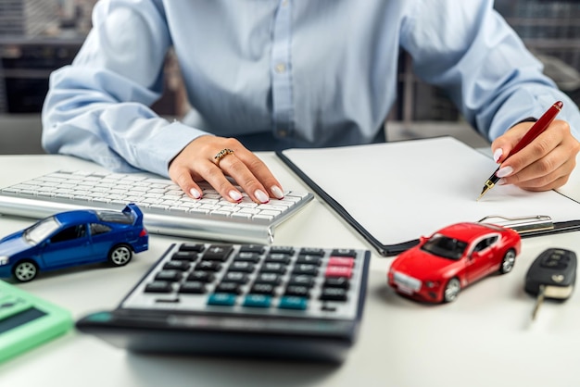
<question>Test: the black car key fob width greater than 2 cm?</question>
<answer>yes</answer>
<question>How wide must the gripper open to fit around the red toy car near <453, 260> (cm)? Number only.</question>
<answer>4.7</answer>
<question>Find the depth of the clipboard clip. Report lengths in cm. Number only.</question>
<answer>83.9</answer>
<question>Depth-wise, which is further back, the red and silver pen near <527, 140> or the red toy car near <453, 260>?</question>
<answer>red and silver pen</answer>
<question>What depth would a depth sensor at the camera report for the black calculator (cm)? Number only.</question>
<answer>65.1</answer>
